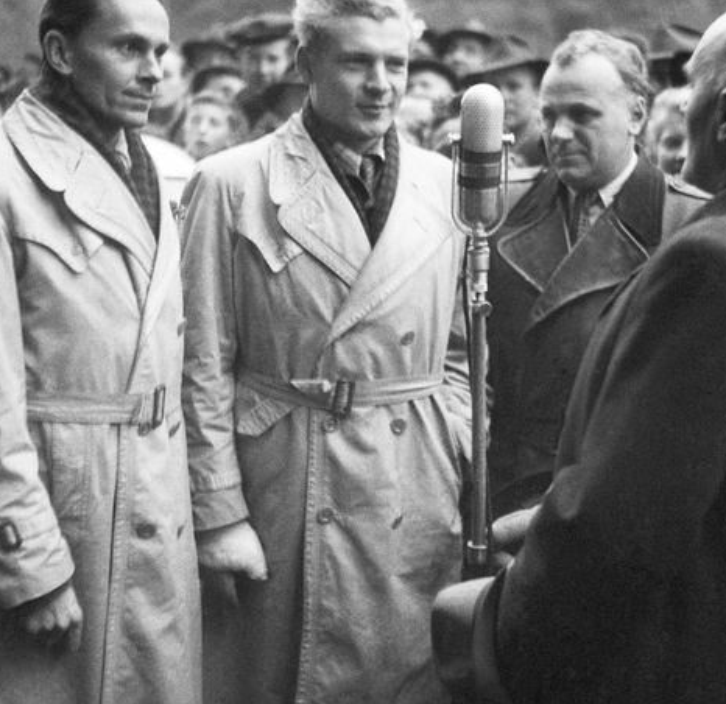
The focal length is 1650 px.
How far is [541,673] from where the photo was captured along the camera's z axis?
278cm

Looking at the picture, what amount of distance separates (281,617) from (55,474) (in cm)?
84

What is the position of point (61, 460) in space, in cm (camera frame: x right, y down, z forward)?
(-71, 25, 389)

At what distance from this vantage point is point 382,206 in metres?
4.47

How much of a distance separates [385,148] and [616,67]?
890 millimetres

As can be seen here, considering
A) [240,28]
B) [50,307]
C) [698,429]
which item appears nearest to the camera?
[698,429]

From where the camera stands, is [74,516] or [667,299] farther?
[74,516]

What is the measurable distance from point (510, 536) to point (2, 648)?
4.07 feet

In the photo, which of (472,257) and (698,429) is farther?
(472,257)

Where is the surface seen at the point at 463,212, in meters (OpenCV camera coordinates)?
(0.24, -0.33, 3.87)

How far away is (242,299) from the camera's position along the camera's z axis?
4400mm

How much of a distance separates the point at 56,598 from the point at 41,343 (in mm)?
589

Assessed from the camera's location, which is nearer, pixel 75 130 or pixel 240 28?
pixel 75 130

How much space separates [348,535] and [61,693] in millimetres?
865

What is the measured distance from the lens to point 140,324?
3.97 m

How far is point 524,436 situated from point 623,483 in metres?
2.07

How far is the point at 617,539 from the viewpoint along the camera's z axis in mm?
2570

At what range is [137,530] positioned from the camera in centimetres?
400

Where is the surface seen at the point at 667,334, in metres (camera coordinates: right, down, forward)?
(0.47, -0.03, 2.54)

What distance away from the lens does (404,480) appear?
444cm

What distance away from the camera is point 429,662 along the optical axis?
4.52 m

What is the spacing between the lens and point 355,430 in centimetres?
436

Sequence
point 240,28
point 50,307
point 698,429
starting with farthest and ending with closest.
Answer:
point 240,28, point 50,307, point 698,429
